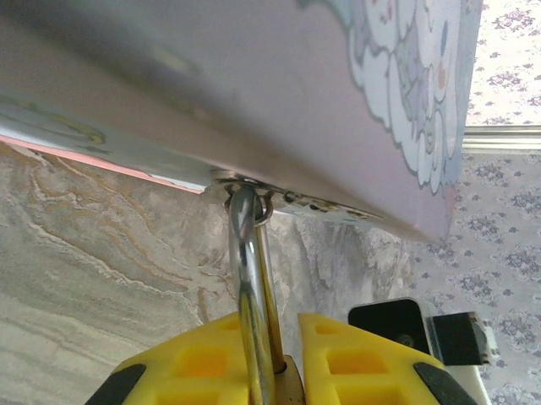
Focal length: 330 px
3D distance between point x=73, y=316 and point x=180, y=332:
4.2 cm
distance camera to point x=154, y=188:
10.5 cm
closer one (point x=64, y=375, point x=521, y=232):
Point x=64, y=375
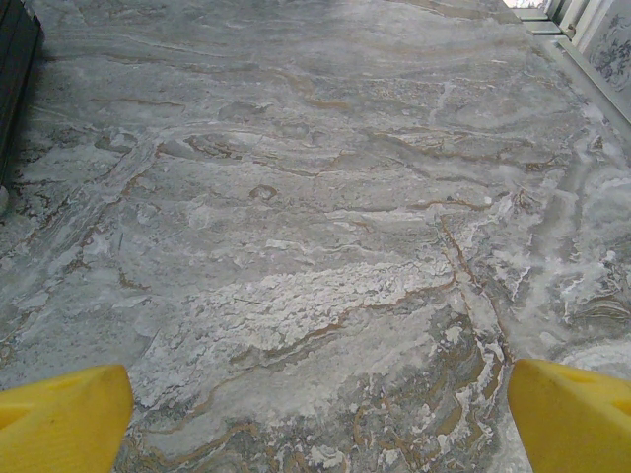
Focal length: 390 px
3D distance between point x=286, y=283 and point x=185, y=196:
7.9 cm
distance camera to point x=286, y=283:
17.9 cm
closer one (point x=36, y=272, point x=60, y=103):
Point x=36, y=272
